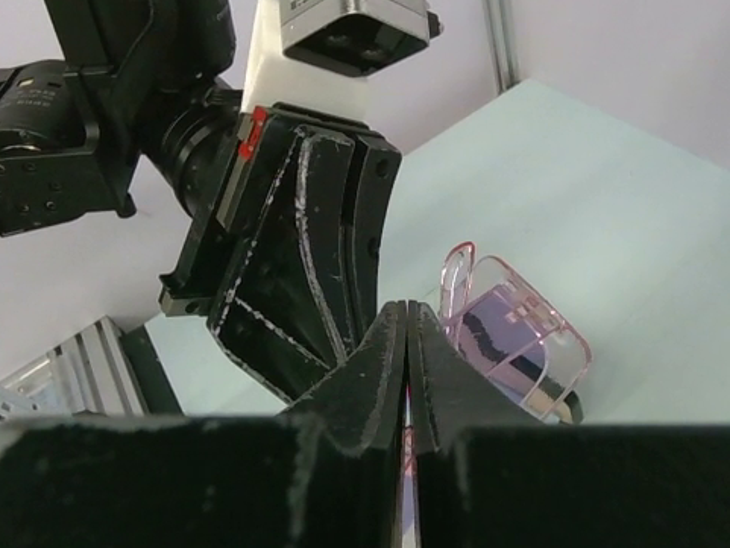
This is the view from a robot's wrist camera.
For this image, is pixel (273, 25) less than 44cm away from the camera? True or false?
True
